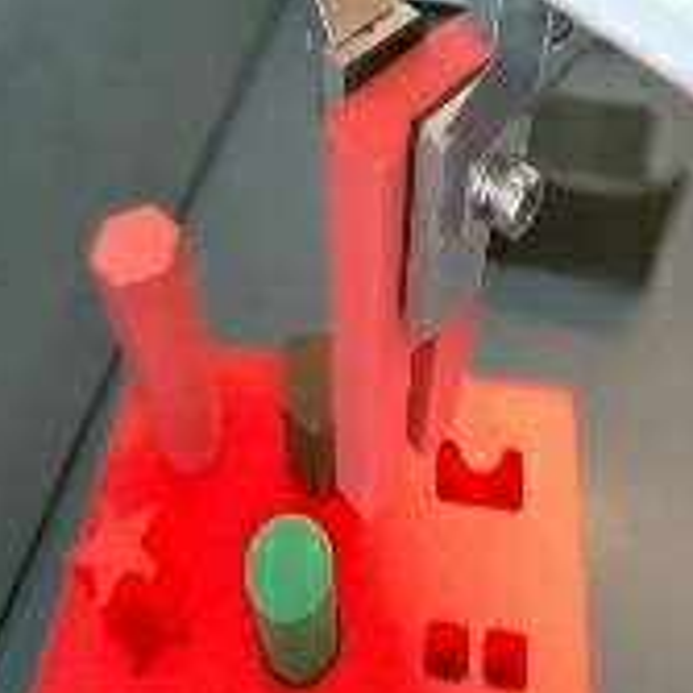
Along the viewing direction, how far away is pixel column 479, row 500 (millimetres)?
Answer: ~328mm.
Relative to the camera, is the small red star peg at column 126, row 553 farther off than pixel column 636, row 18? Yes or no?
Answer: Yes.
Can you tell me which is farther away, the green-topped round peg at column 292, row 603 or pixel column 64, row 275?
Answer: Pixel column 64, row 275.
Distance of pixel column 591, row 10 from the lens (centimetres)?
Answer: ~7cm.
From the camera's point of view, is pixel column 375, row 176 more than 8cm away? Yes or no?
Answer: Yes.
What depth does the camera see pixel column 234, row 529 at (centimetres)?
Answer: ~30cm.
